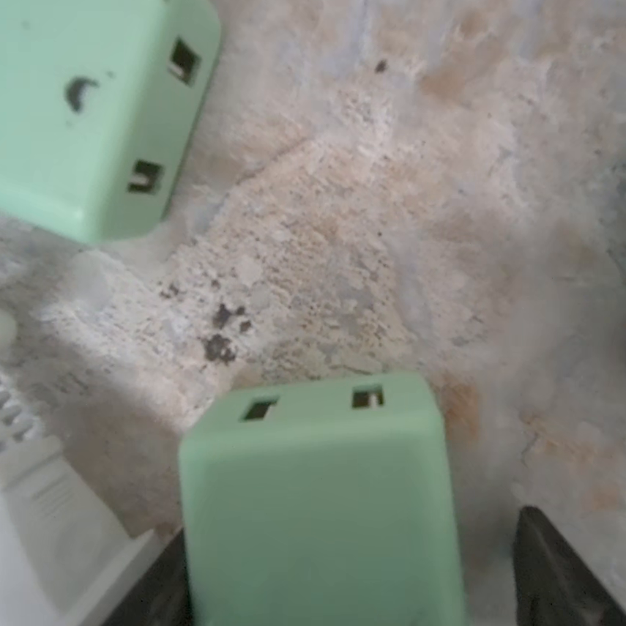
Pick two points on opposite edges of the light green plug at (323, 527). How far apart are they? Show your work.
Real size ≈ 3.9 cm
Edges: (184, 540), (455, 515)
Size in the image = √((455 − 184)² + (540 − 515)²) = 272 px
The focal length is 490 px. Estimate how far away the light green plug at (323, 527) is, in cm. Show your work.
Depth = focal length × real size ÷ size in the image = 490 × 3.9 ÷ 272 = 7.0 cm
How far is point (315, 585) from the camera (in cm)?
7.0
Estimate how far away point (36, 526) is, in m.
0.075
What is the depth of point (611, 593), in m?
0.098
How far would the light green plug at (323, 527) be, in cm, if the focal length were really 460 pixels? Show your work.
Depth = focal length × real size ÷ size in the image = 460 × 3.9 ÷ 272 = 6.6 cm
